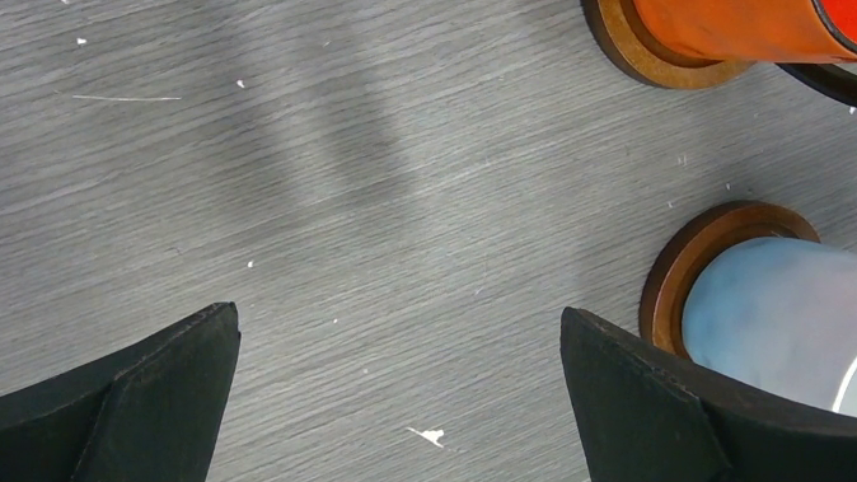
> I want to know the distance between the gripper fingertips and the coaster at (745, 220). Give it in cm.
21.6 cm
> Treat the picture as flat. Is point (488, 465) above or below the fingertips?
below
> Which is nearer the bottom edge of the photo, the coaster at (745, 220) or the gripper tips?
the gripper tips
